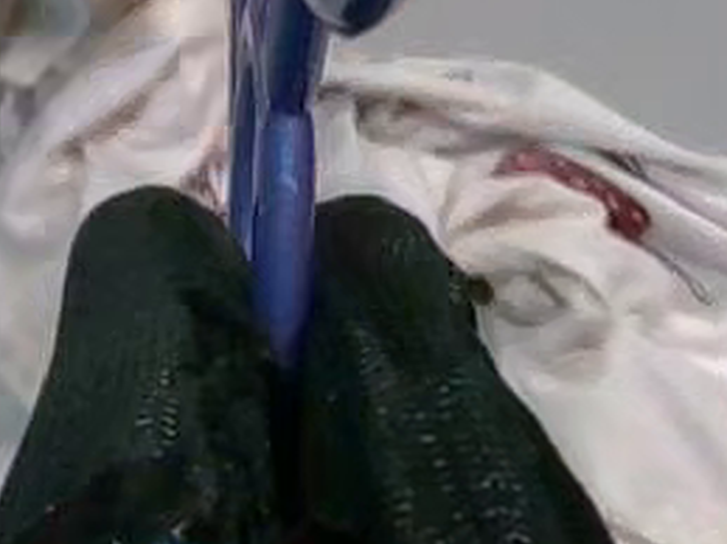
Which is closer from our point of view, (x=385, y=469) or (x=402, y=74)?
(x=385, y=469)

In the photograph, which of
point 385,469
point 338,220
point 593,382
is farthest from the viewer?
point 593,382

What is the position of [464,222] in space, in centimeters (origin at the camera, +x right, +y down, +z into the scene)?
(2.9, -1.5, 34.6)

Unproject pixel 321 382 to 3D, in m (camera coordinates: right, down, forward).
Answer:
(-0.003, 0.007, 0.074)

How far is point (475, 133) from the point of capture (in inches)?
14.91

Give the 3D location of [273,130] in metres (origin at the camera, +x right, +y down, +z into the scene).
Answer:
(-0.007, -0.011, 0.086)

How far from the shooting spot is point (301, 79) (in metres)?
0.09

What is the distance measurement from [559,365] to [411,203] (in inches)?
2.51

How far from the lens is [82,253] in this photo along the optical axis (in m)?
0.08

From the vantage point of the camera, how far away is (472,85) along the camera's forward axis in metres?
0.39

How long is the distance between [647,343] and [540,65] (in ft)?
0.59

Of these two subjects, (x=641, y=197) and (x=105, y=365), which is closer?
(x=105, y=365)

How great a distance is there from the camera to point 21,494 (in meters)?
0.06

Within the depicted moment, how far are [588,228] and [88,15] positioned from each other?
0.17 meters

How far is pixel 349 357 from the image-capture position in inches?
2.89

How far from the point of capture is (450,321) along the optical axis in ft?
0.26

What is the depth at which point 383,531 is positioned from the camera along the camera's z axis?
0.06 metres

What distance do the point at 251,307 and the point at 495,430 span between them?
2.0 cm

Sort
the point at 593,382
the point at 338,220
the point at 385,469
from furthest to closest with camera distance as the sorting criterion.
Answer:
1. the point at 593,382
2. the point at 338,220
3. the point at 385,469

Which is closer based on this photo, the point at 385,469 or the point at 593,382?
the point at 385,469

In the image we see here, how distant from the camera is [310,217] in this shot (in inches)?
3.27
